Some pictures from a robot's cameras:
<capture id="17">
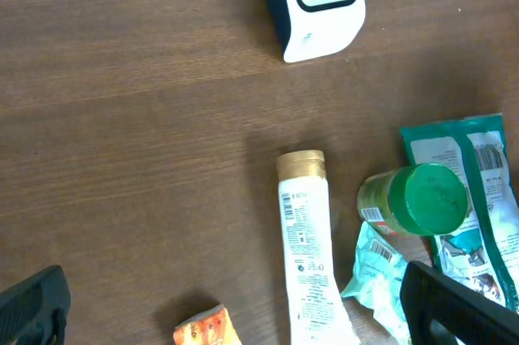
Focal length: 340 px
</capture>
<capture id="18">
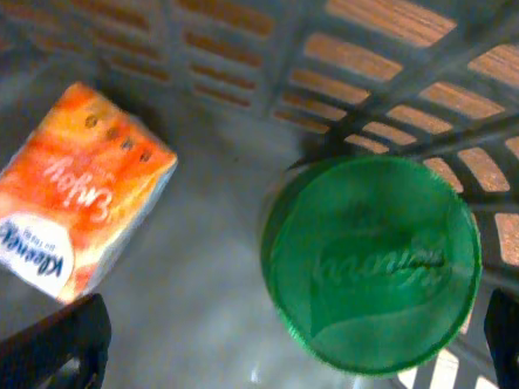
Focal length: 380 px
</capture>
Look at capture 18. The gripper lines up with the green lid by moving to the right.
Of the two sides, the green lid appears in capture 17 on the right.
